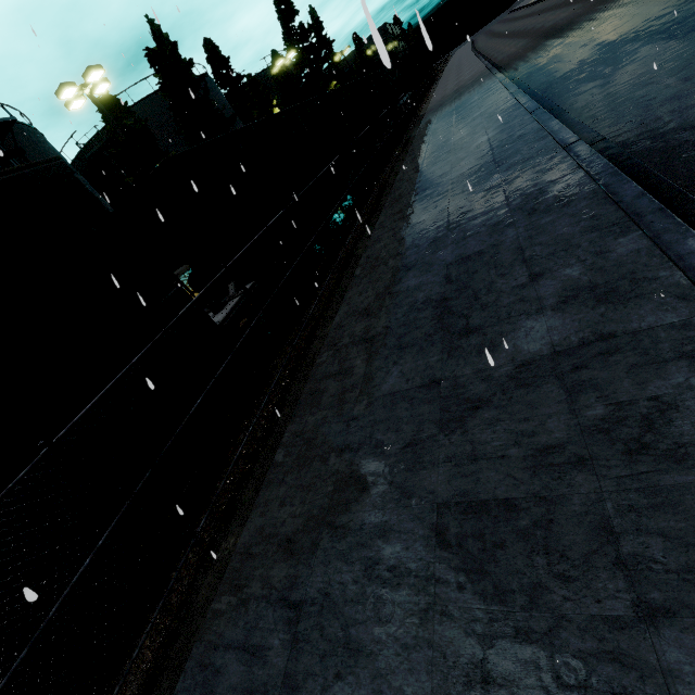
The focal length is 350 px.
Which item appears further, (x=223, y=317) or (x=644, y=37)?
(x=644, y=37)

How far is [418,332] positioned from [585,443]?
111 inches

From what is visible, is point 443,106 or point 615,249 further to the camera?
point 443,106

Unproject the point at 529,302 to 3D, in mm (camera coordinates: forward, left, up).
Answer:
(4387, -2296, 569)

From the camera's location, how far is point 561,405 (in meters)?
3.13

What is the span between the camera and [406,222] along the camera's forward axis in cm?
963

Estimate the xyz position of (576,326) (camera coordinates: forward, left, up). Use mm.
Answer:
(3697, -2432, 225)

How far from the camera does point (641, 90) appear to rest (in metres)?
7.98

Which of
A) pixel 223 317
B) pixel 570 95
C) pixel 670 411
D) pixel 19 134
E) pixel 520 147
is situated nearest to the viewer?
pixel 670 411

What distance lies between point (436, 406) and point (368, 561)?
1.72 meters

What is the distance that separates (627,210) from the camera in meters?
4.61

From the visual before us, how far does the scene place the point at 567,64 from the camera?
45.9 feet

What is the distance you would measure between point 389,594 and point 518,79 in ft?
73.3

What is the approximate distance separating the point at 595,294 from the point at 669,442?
194 centimetres

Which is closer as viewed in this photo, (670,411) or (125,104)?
(670,411)

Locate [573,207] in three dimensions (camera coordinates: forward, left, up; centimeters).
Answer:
(542, -353, 218)

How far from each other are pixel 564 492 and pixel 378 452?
1.85m

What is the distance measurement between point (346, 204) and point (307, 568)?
1683cm

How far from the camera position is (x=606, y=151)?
260 inches

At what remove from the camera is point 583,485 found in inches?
101

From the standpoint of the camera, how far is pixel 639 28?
12.0 metres

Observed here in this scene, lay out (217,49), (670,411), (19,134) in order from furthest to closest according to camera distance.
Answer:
1. (217,49)
2. (19,134)
3. (670,411)

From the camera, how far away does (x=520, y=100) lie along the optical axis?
1262 cm
